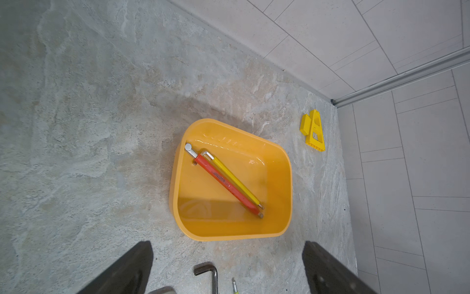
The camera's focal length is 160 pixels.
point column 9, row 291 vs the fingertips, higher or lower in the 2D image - lower
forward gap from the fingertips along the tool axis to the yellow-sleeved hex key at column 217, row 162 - 21cm
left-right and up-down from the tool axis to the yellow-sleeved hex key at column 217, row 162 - left: 2cm; down: 7cm
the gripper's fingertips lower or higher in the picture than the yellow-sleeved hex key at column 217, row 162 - lower
